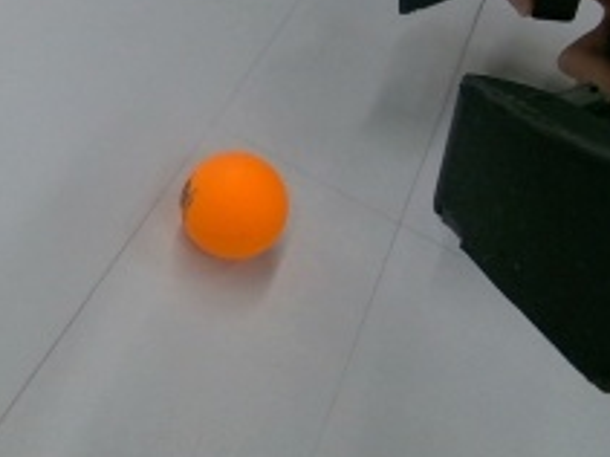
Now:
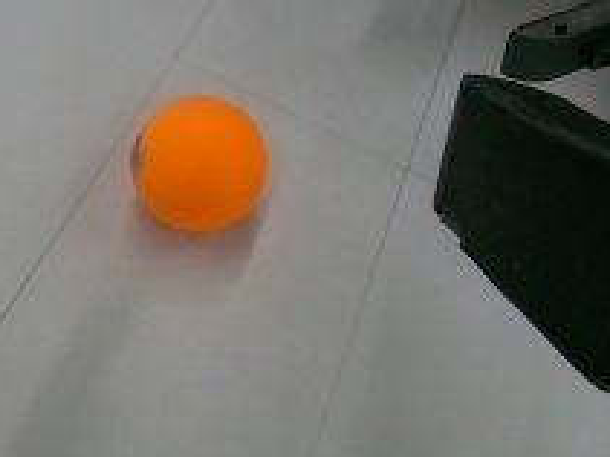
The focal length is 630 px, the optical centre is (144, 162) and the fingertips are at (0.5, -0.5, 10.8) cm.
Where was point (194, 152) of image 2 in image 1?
[233, 193]
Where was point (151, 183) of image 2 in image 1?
[196, 217]
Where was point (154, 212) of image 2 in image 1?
[196, 240]
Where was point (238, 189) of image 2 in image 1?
[264, 225]
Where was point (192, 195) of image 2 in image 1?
[229, 226]
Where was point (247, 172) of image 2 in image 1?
[272, 212]
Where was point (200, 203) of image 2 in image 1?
[234, 235]
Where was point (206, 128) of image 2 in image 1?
[241, 176]
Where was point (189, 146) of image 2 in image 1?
[227, 188]
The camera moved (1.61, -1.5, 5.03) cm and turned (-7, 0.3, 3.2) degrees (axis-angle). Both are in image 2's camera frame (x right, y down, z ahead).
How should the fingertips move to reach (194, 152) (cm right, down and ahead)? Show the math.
Match in image 1: (233, 193)
Lens distortion: small
Without the rotation = (233, 193) rotated by (7, -0.3, -3.2) degrees = (229, 111)
Shift in y = 111 − 152 = -41 px
Pixels from centre = 111 − 162 = -51 px
Depth = (focal length × move down − pixels from centre × move ahead) ÷ shift = (630 × (-1.5) − (-51) × 5.03) ÷ (-41) = (-945 − (-256.53)) ÷ (-41) = -688.47 ÷ (-41) = 16.8 cm
Right of the camera = (x − centre x) × depth ÷ focal length = (194 − 144) × 16.8 ÷ 630 = 1.3 cm
Down from the camera = (y − centre y) × depth ÷ focal length = (152 − 162) × 16.8 ÷ 630 = -0.3 cm
From the fingertips = (right, down, depth) − fingertips = (1.3, -0.3, 16.8) − (0.5, -0.5, 10.8) = (0.8, 0.2, 6.0) cm
Between the fingers? no
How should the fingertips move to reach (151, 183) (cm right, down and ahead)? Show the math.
Match in image 1: (196, 217)
Lens distortion: small
Without the rotation = (196, 217) rotated by (7, -0.3, -3.2) degrees = (193, 137)
Shift in y = 137 − 183 = -46 px
Pixels from centre = 137 − 162 = -25 px
Depth = (focal length × move down − pixels from centre × move ahead) ÷ shift = (630 × (-1.5) − (-25) × 5.03) ÷ (-46) = (-945 − (-125.75)) ÷ (-46) = -819.25 ÷ (-46) = 17.8 cm
Right of the camera = (x − centre x) × depth ÷ focal length = (151 − 144) × 17.8 ÷ 630 = 0.2 cm
Down from the camera = (y − centre y) × depth ÷ focal length = (183 − 162) × 17.8 ÷ 630 = 0.6 cm
From the fingertips = (right, down, depth) − fingertips = (0.2, 0.6, 17.8) − (0.5, -0.5, 10.8) = (-0.3, 1.1, 7.0) cm
Between the fingers? no
